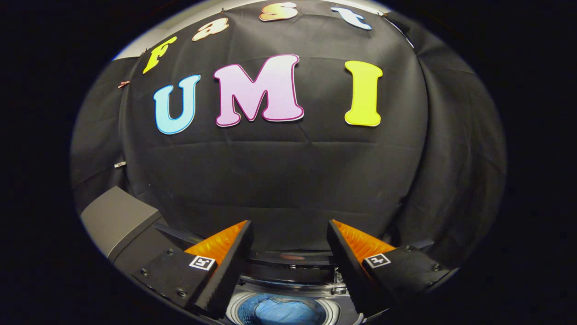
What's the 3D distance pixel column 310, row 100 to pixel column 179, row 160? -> 696 millimetres
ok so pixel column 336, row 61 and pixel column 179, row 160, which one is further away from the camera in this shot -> pixel column 179, row 160
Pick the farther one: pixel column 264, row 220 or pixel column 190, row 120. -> pixel column 264, row 220
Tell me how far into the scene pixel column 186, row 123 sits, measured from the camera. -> 566 millimetres
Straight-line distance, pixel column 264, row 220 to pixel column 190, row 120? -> 663 millimetres
